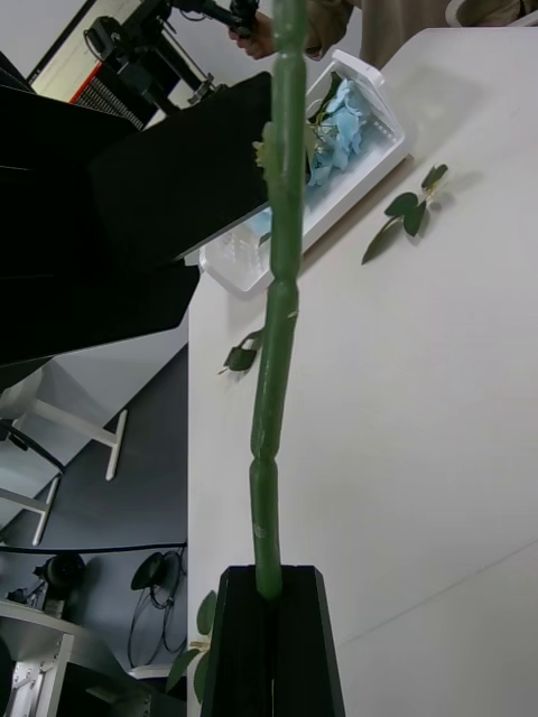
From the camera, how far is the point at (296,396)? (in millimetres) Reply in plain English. Seen from the camera, the point at (296,396) lies at a depth of 548 millimetres.
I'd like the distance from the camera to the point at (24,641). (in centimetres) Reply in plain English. From where the picture was taken, the point at (24,641) is about 47.8 centimetres away.
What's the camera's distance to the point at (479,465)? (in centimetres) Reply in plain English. The camera sees the point at (479,465) at a depth of 33.0 centimetres.
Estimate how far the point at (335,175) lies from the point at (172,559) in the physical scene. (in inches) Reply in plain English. The distance of the point at (172,559) from the point at (335,175) is about 71.1 inches.
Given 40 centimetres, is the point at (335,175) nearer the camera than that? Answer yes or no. No
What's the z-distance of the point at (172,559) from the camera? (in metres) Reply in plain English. From the viewpoint of this photo, the point at (172,559) is 1.975 metres away.
